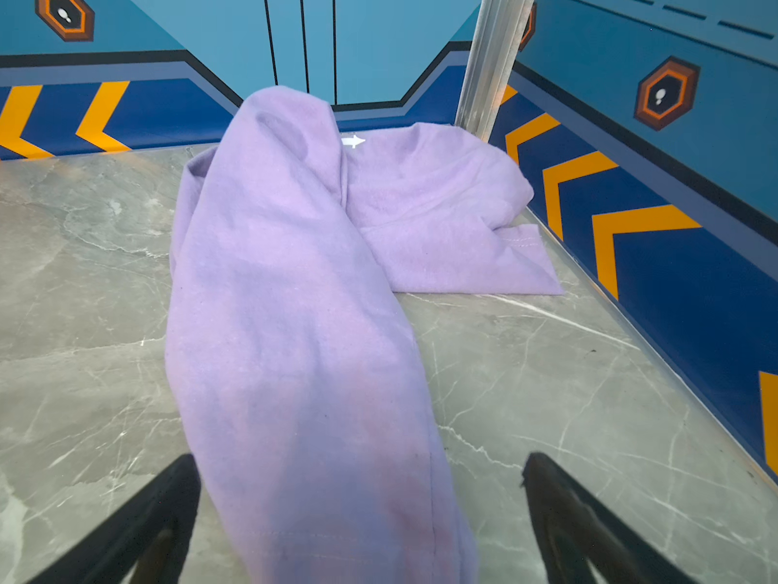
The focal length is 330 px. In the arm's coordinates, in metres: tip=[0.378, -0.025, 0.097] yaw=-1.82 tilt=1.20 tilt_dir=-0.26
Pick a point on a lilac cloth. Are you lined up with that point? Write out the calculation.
Lilac cloth: pixel (312, 226)
Spot straight below the gripper: (353, 516)
Offset right in the image ≈ -0.032 m
Offset up in the image ≈ 0.157 m
Image right, in the arm's axes = (cos(yaw), sin(yaw)) = (cos(-1.82), sin(-1.82)) = (-0.247, -0.969)
Image up, in the arm's axes = (-sin(yaw), cos(yaw)) = (0.969, -0.247)
Move = offset right × image right + offset up × image up = -0.032 × (-0.247, -0.969) + 0.157 × (0.969, -0.247) = (0.160, -0.008) m
Goal = tip + move = (0.378, -0.025) + (0.160, -0.008) = (0.538, -0.033) m
Length of the move = √(0.160² + (-0.008)²) = 0.160 m
Lined up (within 0.02 m)? 0.160 ≥ 0.02, so no
